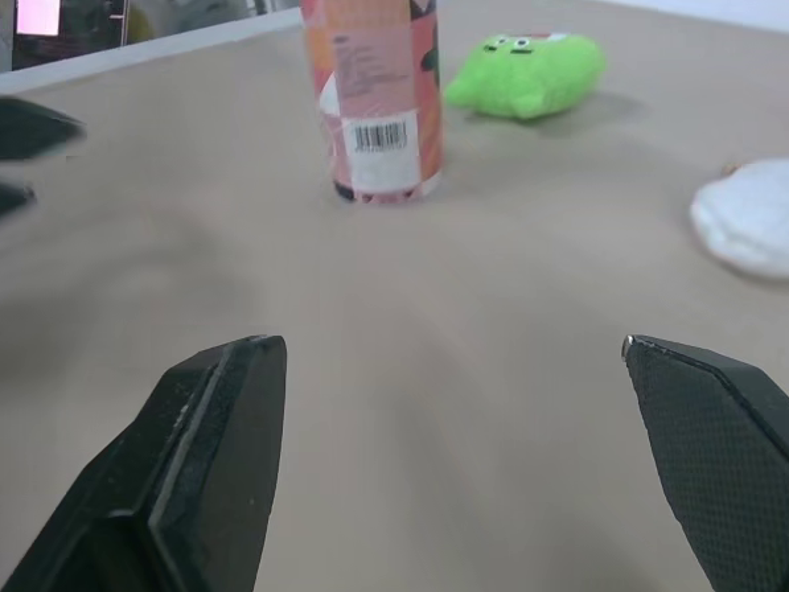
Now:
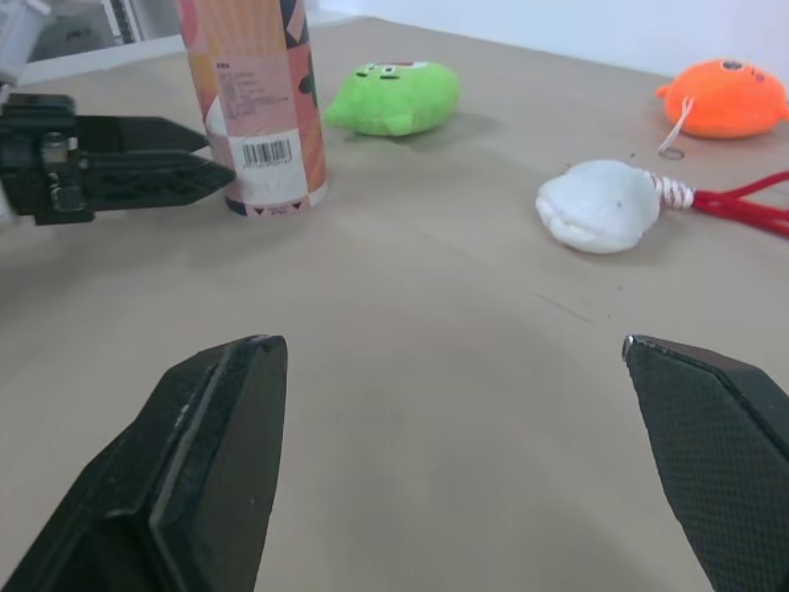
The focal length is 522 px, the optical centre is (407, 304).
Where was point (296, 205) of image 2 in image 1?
[408, 193]
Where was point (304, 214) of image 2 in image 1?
[416, 204]
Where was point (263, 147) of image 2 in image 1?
[377, 130]
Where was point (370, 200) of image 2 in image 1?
[489, 192]
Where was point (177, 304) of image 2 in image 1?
[276, 297]
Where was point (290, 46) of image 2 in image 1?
[414, 18]
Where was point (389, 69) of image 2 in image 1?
[522, 42]
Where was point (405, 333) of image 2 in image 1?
[519, 358]
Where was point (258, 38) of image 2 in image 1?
[380, 9]
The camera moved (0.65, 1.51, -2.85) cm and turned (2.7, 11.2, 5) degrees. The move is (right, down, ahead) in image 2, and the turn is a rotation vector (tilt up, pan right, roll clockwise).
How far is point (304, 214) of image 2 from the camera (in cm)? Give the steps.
In image 1: (416, 204)
Lens distortion: small
Corrected for the turn = (416, 204) rotated by (-2.7, -11.2, -5) degrees = (306, 232)
Parallax in y = 232 - 214 = 18 px
Pixels from centre = 232 - 304 = -72 px
Depth = (focal length * move down - pixels from centre * move ahead) / parallax = (522 * 1.51 - (-72) * (-2.85)) / 18 = (788.22 - 205.2) / 18 = 583.02 / 18 = 32.4 cm
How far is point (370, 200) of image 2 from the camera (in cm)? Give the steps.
In image 1: (489, 192)
Lens distortion: small
Corrected for the turn = (489, 192) rotated by (-2.7, -11.2, -5) degrees = (377, 216)
Parallax in y = 216 - 200 = 16 px
Pixels from centre = 216 - 304 = -88 px
Depth = (focal length * move down - pixels from centre * move ahead) / parallax = (522 * 1.51 - (-88) * (-2.85)) / 16 = (788.22 - 250.8) / 16 = 537.42 / 16 = 33.6 cm
